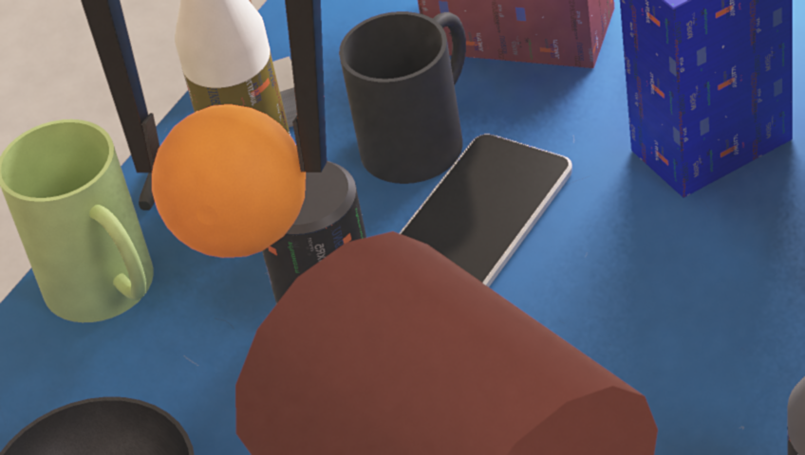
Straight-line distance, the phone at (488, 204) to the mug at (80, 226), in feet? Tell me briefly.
Just about 0.9 feet.
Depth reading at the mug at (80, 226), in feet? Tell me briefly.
Around 4.2 feet.
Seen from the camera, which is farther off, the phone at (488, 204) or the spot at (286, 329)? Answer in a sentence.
That would be the phone at (488, 204).
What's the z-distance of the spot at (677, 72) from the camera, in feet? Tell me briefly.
4.2 feet from the camera.
